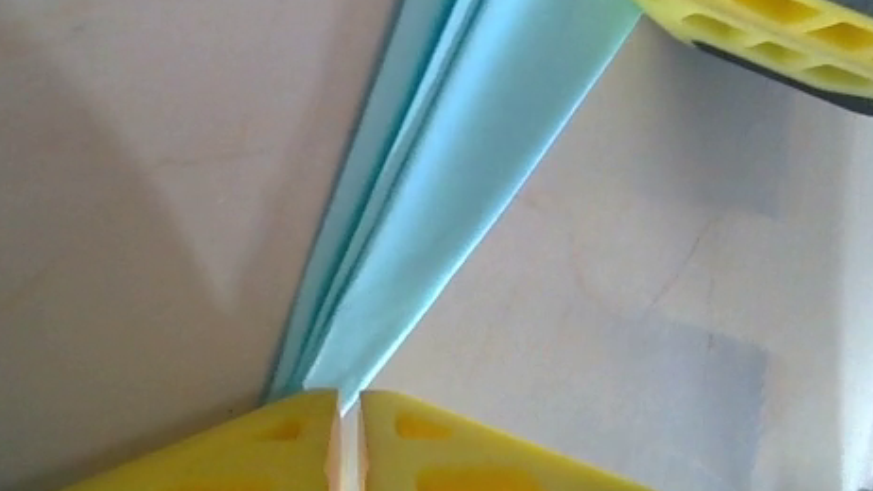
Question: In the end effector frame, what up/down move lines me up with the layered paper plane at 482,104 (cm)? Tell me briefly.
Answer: 3.0 centimeters up in the wrist view.

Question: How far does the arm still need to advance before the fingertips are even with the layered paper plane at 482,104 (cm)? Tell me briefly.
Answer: Approximately 3.4 centimeters.

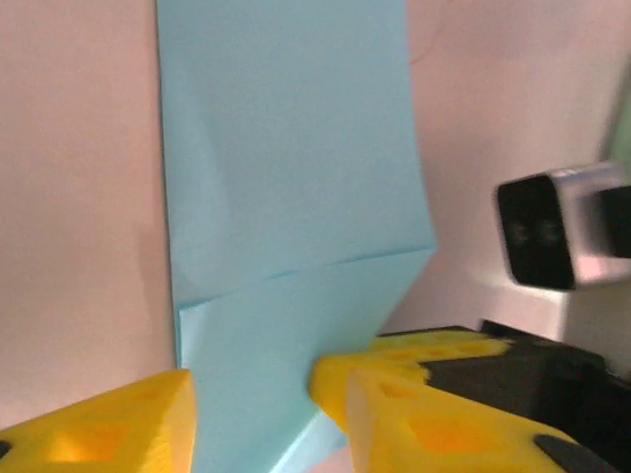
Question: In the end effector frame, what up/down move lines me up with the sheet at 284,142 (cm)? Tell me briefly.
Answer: 3.3 centimeters up in the wrist view.

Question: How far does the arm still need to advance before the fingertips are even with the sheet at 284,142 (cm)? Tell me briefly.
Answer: Approximately 7.0 centimeters.

